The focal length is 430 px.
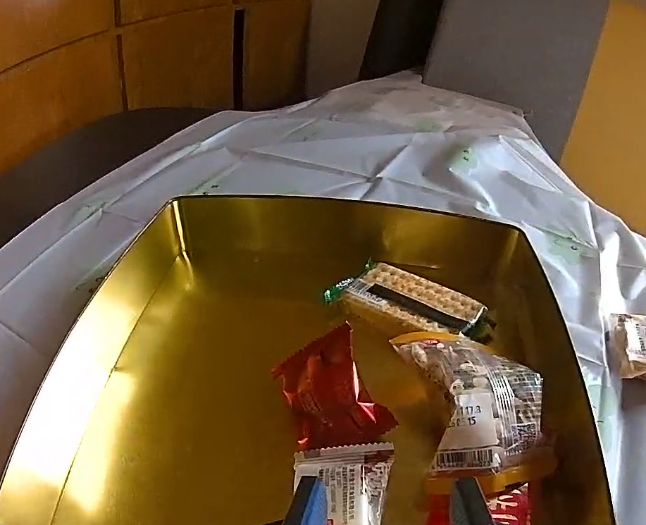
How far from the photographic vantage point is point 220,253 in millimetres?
352

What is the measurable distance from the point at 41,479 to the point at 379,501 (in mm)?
176

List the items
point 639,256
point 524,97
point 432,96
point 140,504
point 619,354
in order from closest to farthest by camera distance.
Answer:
point 140,504
point 619,354
point 639,256
point 432,96
point 524,97

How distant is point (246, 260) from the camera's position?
344 millimetres

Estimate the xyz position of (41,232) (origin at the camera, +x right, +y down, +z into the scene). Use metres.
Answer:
(-0.309, -0.054, 0.408)

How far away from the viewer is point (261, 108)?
1.31 metres

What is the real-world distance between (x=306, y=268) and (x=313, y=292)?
29 millimetres

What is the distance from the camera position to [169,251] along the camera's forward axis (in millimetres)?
336

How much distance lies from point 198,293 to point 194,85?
0.89 m

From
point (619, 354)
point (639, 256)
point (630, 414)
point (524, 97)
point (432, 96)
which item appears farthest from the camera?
point (524, 97)

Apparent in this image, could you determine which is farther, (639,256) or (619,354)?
(639,256)

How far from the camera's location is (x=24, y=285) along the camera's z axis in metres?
0.34

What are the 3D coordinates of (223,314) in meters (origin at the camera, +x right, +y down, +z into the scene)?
(-0.069, 0.034, 0.295)

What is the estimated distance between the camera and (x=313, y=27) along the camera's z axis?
1.36 meters

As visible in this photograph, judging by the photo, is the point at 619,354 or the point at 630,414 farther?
the point at 619,354

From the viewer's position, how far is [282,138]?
553 mm

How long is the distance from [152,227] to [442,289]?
8.29 inches

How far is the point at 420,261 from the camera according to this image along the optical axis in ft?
1.11

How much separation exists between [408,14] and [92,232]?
979 millimetres

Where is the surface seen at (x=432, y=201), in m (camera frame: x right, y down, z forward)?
(0.106, -0.064, 0.423)

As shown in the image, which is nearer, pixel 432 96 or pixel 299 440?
pixel 299 440

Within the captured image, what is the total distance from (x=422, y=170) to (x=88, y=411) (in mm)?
402

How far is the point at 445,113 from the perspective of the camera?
2.291 feet
